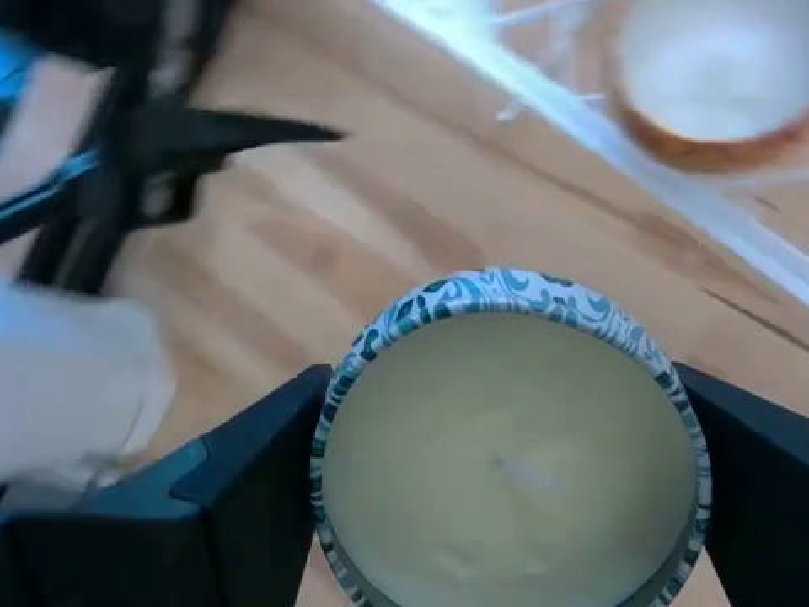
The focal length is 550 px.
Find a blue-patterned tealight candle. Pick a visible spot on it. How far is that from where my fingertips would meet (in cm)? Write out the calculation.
Where the fingertips would meet: at (507, 396), depth: about 10.9 cm
Blue-patterned tealight candle: at (509, 471), depth: about 8.5 cm
Forward = object depth - fingertip depth = 8.5 - 10.9 = -2.4 cm
Right of the fingertips: about -0.2 cm
Down from the fingertips: about 0.8 cm
Distance = sqrt(forward^2 + right^2 + down^2) = sqrt((-2.4)^2 + (-0.2)^2 + 0.8^2) = 2.5 cm
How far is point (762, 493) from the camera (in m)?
0.077
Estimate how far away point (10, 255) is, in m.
0.495
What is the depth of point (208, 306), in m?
0.428
